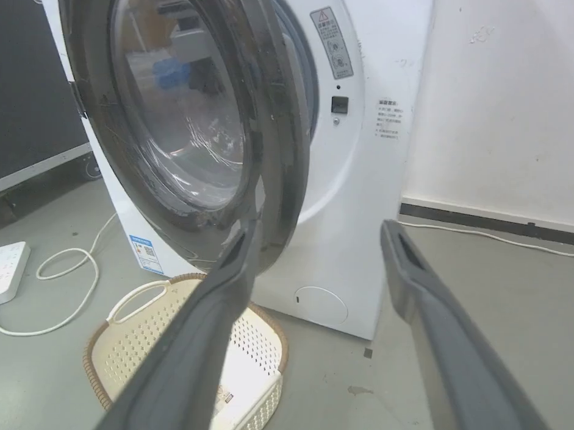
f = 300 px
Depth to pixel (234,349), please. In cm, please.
Close to 62 cm.

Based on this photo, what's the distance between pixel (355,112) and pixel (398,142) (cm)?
Somewhere around 7 cm.

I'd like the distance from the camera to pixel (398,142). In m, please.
Approximately 0.37 m.

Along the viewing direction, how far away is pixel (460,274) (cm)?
It's about 77 cm away.

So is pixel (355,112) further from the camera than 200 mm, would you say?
Yes.

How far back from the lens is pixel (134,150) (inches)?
21 in or so.

